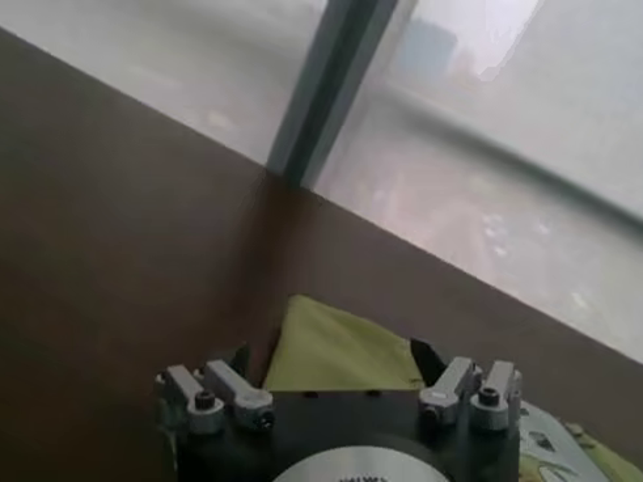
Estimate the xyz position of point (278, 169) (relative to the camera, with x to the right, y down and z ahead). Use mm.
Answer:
(-78, -128, 778)

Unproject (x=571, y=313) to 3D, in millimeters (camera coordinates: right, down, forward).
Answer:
(457, 133, 791)

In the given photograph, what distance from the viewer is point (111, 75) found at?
773 millimetres

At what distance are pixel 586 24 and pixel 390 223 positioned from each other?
0.41 meters

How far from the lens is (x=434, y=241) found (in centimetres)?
79.5

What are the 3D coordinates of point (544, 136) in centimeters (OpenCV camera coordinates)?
(35.8, -16.7, 70.2)

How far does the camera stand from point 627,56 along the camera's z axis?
63.9cm

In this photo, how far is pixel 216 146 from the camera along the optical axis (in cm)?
75.7

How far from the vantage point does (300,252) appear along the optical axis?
57.3 cm

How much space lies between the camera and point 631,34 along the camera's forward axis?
24.77 inches

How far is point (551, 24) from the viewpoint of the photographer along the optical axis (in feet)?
2.09

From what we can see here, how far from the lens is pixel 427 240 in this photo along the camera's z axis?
797 millimetres

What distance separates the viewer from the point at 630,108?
661 millimetres
